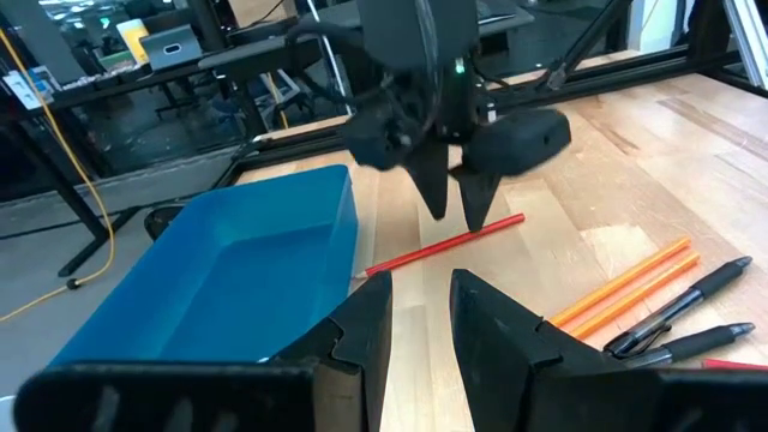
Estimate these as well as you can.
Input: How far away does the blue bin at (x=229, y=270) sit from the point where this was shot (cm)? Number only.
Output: 42
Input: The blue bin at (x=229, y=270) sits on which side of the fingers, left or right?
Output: left
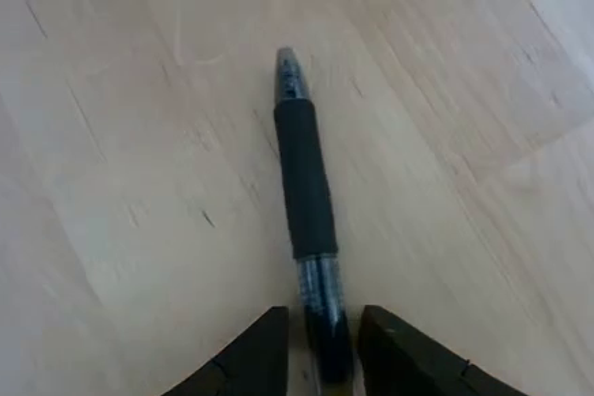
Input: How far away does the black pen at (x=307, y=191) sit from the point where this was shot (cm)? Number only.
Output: 9
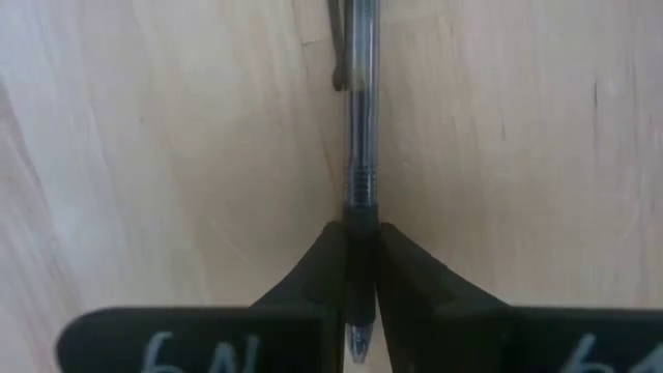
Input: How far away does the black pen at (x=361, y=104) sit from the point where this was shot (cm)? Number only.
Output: 8
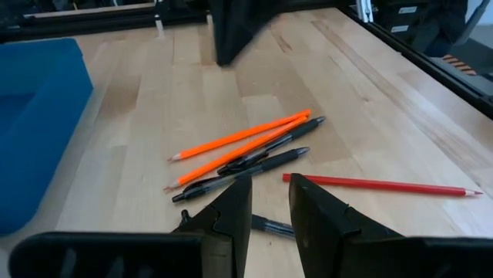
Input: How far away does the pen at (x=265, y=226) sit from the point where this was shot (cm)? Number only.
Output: 20
